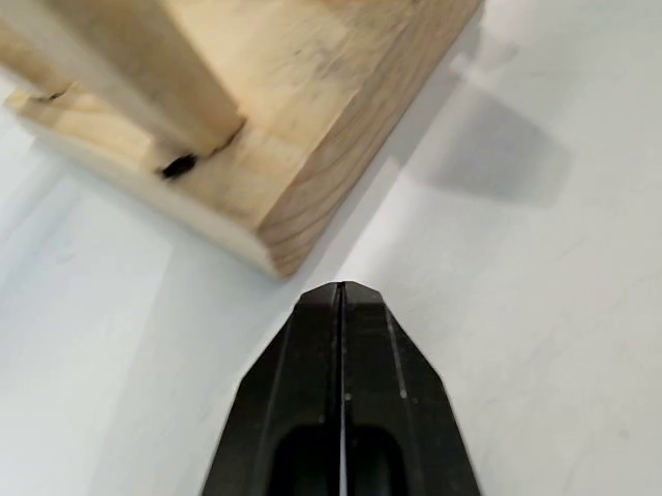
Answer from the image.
I need the actual distance from the surface at (542, 86) to the surface at (536, 373), not the on-screen one.
Answer: 10.2 cm
camera to the surface at (123, 476) distance pls
Answer: 9.7 cm
Length of the straight line joining the surface at (242, 195) and the surface at (123, 476)?
Answer: 9.4 cm
Depth of the surface at (254, 228) from the viewer?
Answer: 8.4 cm
From where this photo was taken, how far away is the surface at (371, 84)?
Answer: 9.9 cm
Who is nearer to the camera, the surface at (242, 195) or the surface at (542, 86)?
Answer: the surface at (242, 195)
Could you estimate how far the surface at (327, 189) is from the camera?
Answer: 10.4 cm
